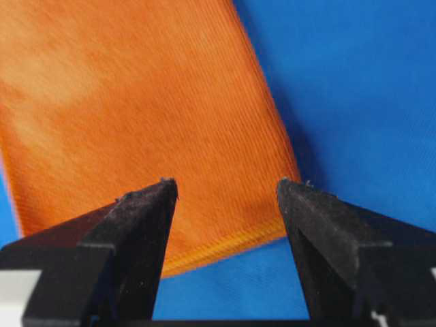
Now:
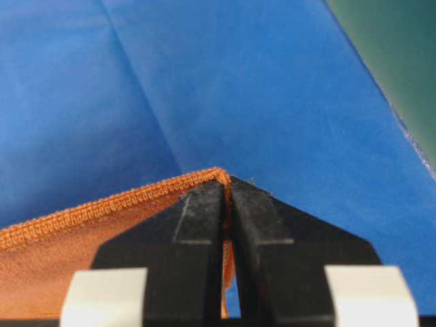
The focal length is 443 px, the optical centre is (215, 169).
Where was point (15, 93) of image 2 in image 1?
out of view
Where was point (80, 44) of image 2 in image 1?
out of view
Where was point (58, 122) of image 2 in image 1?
out of view
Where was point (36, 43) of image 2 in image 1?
out of view
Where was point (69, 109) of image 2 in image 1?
out of view
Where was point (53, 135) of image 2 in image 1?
out of view
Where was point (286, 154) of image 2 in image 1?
out of view
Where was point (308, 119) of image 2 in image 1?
out of view
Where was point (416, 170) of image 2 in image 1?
out of view
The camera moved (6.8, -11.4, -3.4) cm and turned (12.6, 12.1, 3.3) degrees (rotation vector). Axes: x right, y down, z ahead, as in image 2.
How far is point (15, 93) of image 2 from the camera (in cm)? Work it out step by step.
Match in image 1: out of view, so can't triangulate
Estimated depth ~ 34.1 cm
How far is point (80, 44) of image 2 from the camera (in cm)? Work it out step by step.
Match in image 1: out of view, so can't triangulate
Estimated depth ~ 36.1 cm
